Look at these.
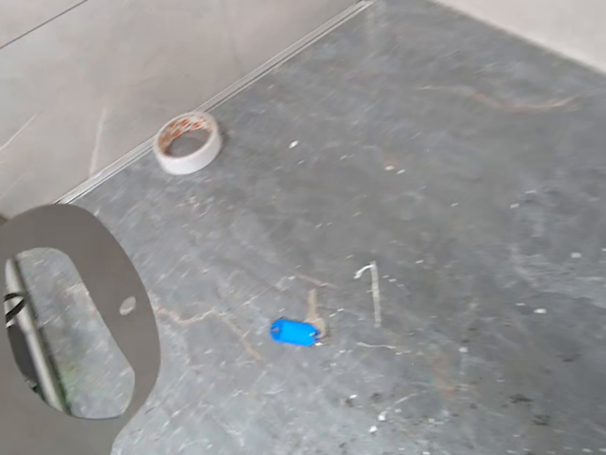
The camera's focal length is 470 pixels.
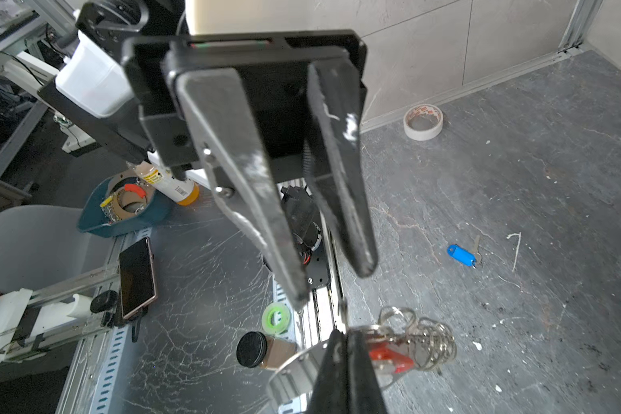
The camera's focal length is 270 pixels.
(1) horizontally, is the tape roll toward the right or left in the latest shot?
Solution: right
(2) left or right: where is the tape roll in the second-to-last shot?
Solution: left
